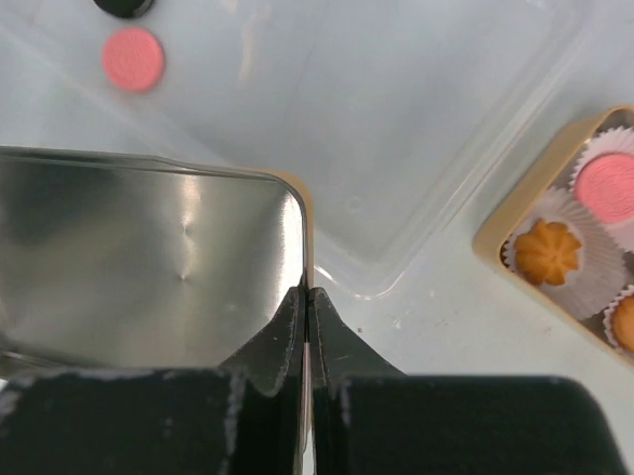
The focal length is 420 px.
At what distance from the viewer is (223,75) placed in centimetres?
30.2

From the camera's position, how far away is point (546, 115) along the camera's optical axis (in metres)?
0.286

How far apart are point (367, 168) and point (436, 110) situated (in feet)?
0.199

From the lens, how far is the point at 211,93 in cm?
30.4

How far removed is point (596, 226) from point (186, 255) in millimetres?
241

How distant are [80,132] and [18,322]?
0.526ft

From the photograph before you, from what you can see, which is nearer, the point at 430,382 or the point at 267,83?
the point at 430,382

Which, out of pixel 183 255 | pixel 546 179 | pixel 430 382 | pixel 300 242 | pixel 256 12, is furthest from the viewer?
pixel 256 12

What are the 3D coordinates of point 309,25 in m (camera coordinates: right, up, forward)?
(-0.005, 0.147, 0.294)

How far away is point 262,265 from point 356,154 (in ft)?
0.530

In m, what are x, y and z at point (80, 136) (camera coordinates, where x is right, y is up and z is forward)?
(-0.179, 0.076, 0.316)

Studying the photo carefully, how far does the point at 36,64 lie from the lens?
12.37 inches

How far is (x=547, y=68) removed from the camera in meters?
0.284

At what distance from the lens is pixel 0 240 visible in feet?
0.672

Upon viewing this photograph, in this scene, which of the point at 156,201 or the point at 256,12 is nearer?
the point at 156,201

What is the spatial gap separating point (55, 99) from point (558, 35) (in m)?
0.359

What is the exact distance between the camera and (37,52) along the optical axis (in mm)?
313

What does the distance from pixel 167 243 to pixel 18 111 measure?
241mm

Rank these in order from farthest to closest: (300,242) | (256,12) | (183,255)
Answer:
1. (256,12)
2. (183,255)
3. (300,242)

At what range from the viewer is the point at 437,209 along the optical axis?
298 mm

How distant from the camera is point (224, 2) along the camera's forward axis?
298mm

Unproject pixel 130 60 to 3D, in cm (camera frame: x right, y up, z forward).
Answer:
(-13.3, 12.6, 30.0)

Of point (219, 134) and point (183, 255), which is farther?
point (219, 134)
